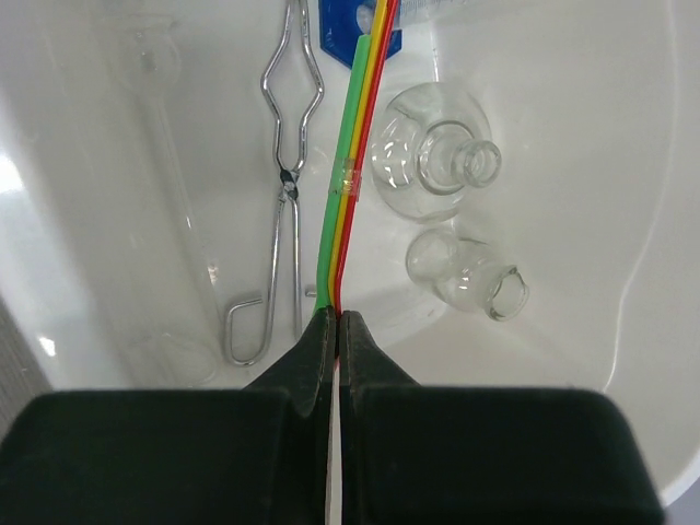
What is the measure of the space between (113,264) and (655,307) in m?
0.28

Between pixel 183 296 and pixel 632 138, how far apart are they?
24.7 centimetres

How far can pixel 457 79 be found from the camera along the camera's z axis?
0.27 m

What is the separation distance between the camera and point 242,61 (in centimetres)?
23.3

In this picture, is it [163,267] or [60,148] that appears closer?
[60,148]

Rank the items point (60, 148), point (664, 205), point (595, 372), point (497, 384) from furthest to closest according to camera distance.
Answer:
point (497, 384) > point (595, 372) > point (60, 148) > point (664, 205)

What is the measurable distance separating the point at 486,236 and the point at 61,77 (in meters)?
0.26

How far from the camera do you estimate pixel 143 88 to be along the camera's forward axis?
21.9cm

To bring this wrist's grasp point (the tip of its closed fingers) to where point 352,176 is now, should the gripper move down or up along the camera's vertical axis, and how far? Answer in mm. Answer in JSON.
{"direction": "up", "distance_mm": 46}

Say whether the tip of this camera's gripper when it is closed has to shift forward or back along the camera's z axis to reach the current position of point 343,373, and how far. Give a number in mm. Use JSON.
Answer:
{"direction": "back", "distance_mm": 60}

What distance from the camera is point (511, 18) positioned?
219 mm

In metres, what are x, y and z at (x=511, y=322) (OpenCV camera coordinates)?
(0.113, 0.037, 0.288)

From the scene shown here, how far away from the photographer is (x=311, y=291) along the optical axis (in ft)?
0.95

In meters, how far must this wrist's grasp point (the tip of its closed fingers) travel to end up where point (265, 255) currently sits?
0.13

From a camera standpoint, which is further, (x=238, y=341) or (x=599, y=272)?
(x=238, y=341)

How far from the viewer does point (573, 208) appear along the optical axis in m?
0.23

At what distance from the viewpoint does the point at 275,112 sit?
245 millimetres

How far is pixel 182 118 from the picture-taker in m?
0.23

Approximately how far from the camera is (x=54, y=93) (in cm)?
20.6

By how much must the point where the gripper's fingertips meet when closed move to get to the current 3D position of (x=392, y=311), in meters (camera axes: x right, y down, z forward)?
(0.038, 0.015, 0.173)

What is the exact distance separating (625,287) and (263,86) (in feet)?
0.72

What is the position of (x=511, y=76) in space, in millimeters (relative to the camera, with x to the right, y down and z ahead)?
(91, -104, 232)

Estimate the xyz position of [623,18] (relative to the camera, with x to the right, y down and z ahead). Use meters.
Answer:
(0.114, -0.102, 0.173)

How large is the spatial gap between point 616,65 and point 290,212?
181 mm

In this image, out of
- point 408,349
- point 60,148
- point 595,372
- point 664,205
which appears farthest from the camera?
point 408,349

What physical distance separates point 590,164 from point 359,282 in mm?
157

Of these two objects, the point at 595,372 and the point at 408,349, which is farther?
the point at 408,349
